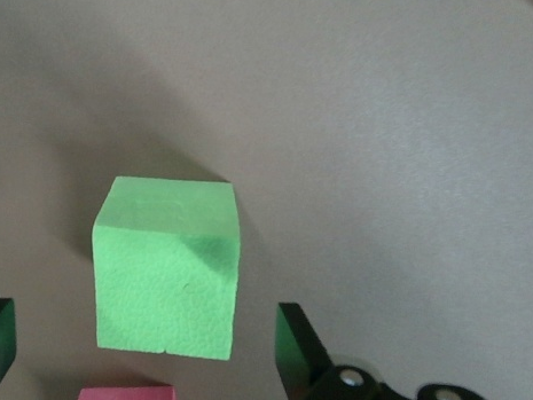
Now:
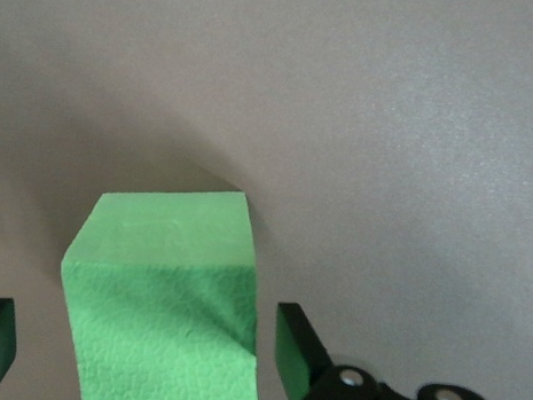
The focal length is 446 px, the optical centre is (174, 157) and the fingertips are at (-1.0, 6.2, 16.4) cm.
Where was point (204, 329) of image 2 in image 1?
[197, 283]
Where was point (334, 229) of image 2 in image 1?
[299, 218]
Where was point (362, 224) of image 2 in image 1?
[322, 215]
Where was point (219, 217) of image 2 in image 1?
[212, 201]
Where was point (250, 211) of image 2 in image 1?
[236, 198]
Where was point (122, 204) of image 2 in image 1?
[134, 186]
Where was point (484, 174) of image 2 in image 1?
[417, 182]
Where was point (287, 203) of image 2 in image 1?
[264, 194]
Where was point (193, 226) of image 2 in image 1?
[192, 206]
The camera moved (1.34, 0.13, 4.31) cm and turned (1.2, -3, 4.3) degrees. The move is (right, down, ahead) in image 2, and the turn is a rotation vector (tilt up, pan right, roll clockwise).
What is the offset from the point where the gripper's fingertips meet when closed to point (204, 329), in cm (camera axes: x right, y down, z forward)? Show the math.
In image 1: (197, 283)
Lens distortion: small
With the camera's turn undone = (197, 283) rotated by (-1.2, 3, -4.3) degrees = (231, 291)
Disparity in y = 291 - 329 = -38 px
Pixels from centre = 291 - 157 = 134 px
Depth = (focal length * move down - pixels from centre * move ahead) / disparity = (446 * 0.13 - 134 * 4.31) / (-38) = (57.98 - 577.54) / (-38) = -519.56 / (-38) = 13.7 cm
Right of the camera = (x - centre x) * depth / focal length = (204 - 174) * 13.7 / 446 = 0.9 cm
Down from the camera = (y - centre y) * depth / focal length = (329 - 157) * 13.7 / 446 = 5.3 cm
Offset = (right, down, depth) - fingertips = (0.9, 5.3, 13.7) - (-1.0, 6.2, 16.4) = (1.9, -0.9, -2.7) cm
Between the fingers? maybe
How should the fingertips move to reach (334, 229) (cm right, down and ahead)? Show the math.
In image 1: (299, 218)
Lens distortion: small
With the camera's turn undone = (299, 218) rotated by (-1.2, 3, -4.3) degrees = (330, 218)
Disparity in y = 218 - 229 = -11 px
Pixels from centre = 218 - 157 = 61 px
Depth = (focal length * move down - pixels from centre * move ahead) / disparity = (446 * 0.13 - 61 * 4.31) / (-11) = (57.98 - 262.91) / (-11) = -204.93 / (-11) = 18.6 cm
Right of the camera = (x - centre x) * depth / focal length = (334 - 174) * 18.6 / 446 = 6.7 cm
Down from the camera = (y - centre y) * depth / focal length = (229 - 157) * 18.6 / 446 = 3.0 cm
Offset = (right, down, depth) - fingertips = (6.7, 3.0, 18.6) - (-1.0, 6.2, 16.4) = (7.7, -3.2, 2.2) cm
Between the fingers? no
